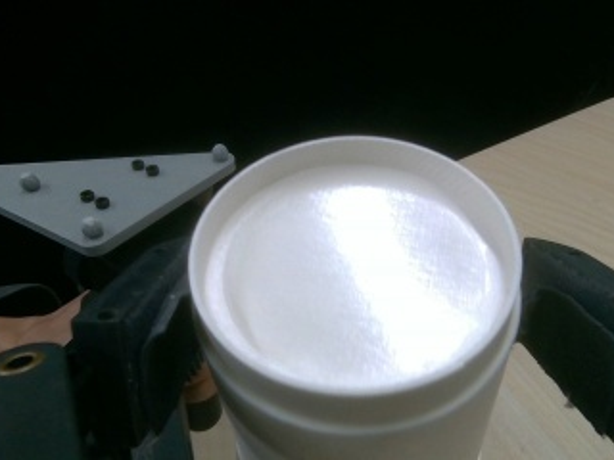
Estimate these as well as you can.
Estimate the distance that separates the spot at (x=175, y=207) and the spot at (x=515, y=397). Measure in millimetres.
220
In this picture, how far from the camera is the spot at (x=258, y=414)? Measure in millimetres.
73
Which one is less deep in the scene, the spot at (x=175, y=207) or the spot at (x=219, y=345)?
spot at (x=219, y=345)
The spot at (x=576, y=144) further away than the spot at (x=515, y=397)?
yes
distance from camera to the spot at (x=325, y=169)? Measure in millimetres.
96
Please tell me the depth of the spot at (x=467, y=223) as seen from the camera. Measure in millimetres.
86
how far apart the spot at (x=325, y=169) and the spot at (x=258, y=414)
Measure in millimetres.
53
